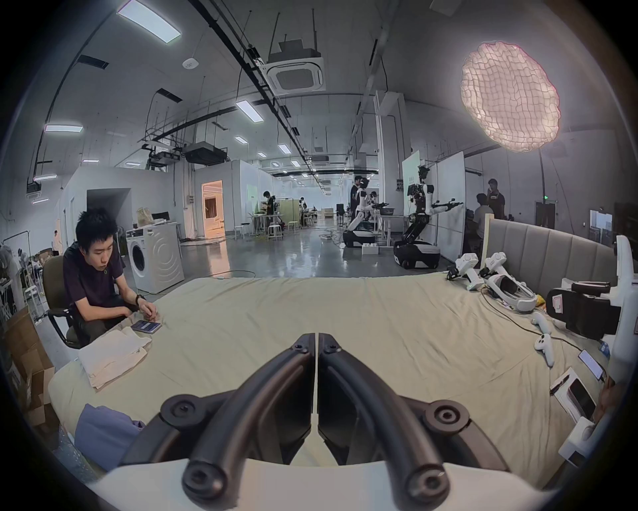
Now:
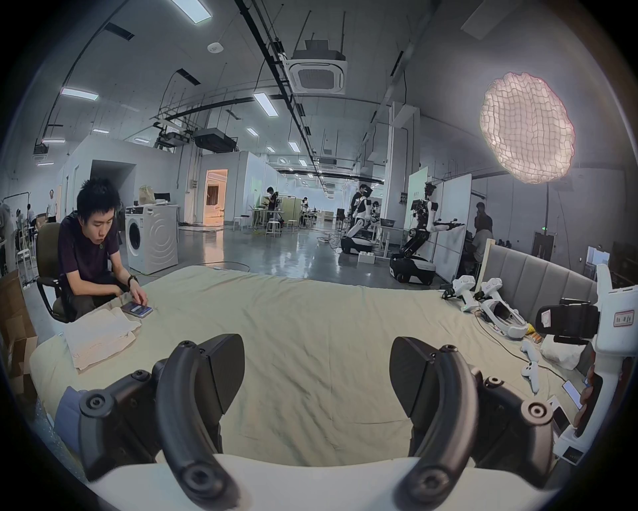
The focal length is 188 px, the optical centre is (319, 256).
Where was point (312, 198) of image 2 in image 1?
[310, 197]
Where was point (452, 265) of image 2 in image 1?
[456, 246]
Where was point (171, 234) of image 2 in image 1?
[174, 251]
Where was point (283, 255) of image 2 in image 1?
[289, 257]
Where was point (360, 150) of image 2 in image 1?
[350, 143]
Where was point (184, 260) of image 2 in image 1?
[190, 274]
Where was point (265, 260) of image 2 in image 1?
[271, 264]
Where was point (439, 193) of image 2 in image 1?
[434, 175]
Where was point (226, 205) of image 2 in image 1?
[225, 216]
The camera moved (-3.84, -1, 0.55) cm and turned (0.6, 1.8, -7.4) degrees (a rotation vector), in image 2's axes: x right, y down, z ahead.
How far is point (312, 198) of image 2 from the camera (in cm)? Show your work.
Match in image 1: (310, 197)
Lens distortion: small
With the camera's turn undone = (310, 197) rotated by (-0.6, -1.8, 7.4) degrees = (312, 198)
Shift in x = 312 - 312 = 0 px, too small to triangulate
Depth by eye ≈ 693.5 cm
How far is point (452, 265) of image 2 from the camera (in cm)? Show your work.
Match in image 1: (456, 246)
Lens distortion: too large to triangulate
Depth by eye ≈ 251.5 cm
